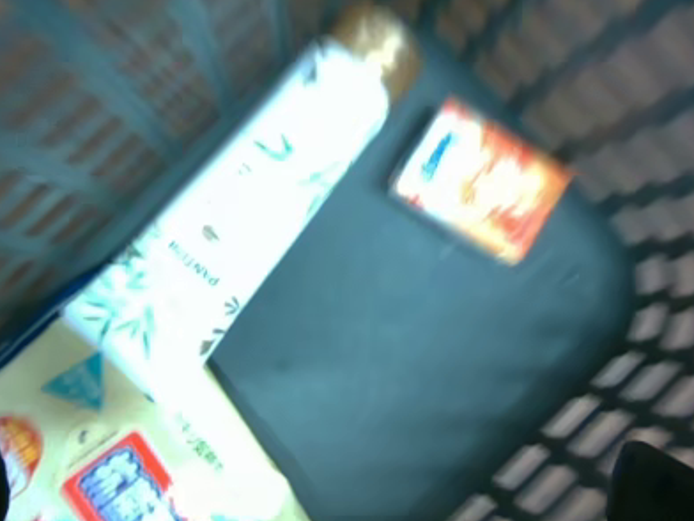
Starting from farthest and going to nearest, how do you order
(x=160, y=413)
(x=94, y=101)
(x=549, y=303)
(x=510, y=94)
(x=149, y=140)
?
(x=549, y=303) > (x=510, y=94) > (x=160, y=413) > (x=149, y=140) > (x=94, y=101)

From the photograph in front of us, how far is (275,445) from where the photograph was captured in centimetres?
32.0

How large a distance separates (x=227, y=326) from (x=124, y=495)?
99mm

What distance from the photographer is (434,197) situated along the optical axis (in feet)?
0.976

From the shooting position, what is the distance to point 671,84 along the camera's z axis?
0.776ft

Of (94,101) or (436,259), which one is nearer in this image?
(94,101)

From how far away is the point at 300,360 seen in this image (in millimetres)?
321

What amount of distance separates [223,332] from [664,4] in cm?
22.7

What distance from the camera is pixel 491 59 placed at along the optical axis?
307 mm

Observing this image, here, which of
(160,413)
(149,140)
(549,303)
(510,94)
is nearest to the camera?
(149,140)

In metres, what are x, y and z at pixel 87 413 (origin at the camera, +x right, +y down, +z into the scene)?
(-0.128, 0.076, 0.273)

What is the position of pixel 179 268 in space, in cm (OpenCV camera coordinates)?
(-8.3, 0.4, 28.0)

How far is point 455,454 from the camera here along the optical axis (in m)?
0.333

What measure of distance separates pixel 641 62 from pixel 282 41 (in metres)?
0.144

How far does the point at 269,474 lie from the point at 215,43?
21.3cm

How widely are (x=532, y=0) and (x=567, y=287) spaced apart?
6.23 inches

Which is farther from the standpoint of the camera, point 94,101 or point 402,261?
point 402,261

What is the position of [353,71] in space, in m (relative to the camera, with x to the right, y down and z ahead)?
(0.002, -0.091, 0.279)

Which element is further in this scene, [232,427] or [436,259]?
[436,259]

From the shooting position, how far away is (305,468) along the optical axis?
0.323 m

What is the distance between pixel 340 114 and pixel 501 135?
84mm

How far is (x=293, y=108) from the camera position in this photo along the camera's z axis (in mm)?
278

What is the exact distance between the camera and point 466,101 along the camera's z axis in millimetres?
325
